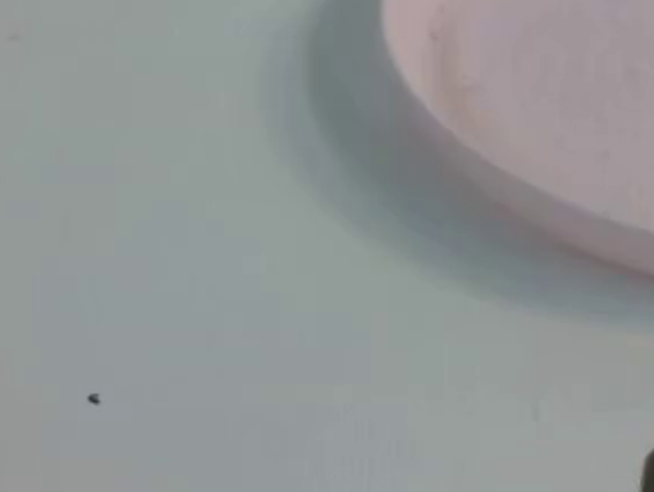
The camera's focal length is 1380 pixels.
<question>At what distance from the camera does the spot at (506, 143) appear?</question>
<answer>346 mm</answer>
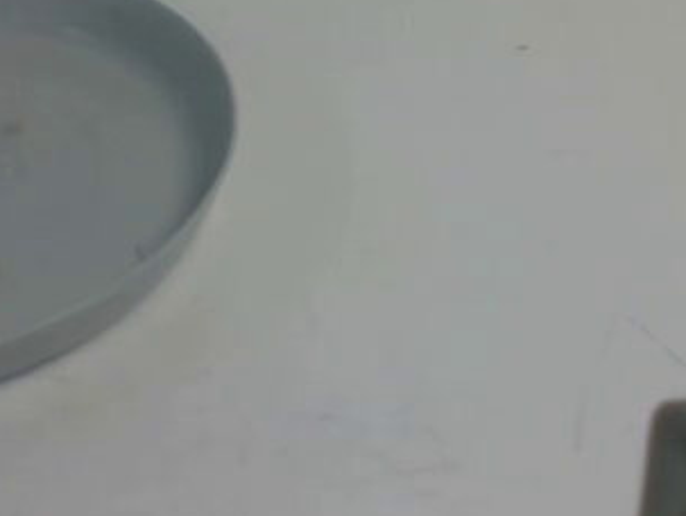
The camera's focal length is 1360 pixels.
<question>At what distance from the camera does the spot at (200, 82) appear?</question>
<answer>384 mm</answer>
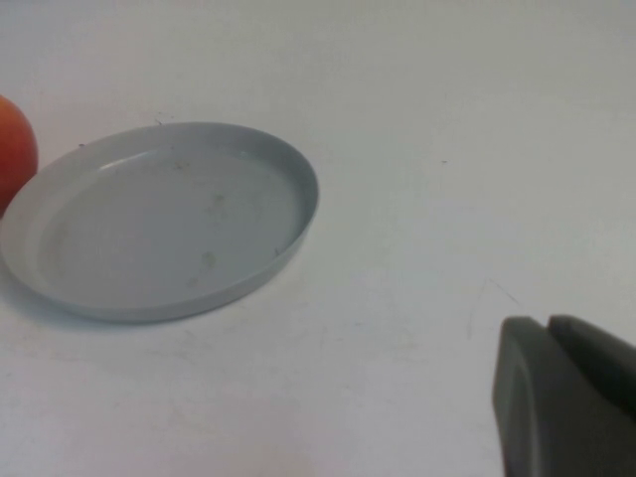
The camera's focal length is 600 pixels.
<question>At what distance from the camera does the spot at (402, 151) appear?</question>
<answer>430 mm</answer>
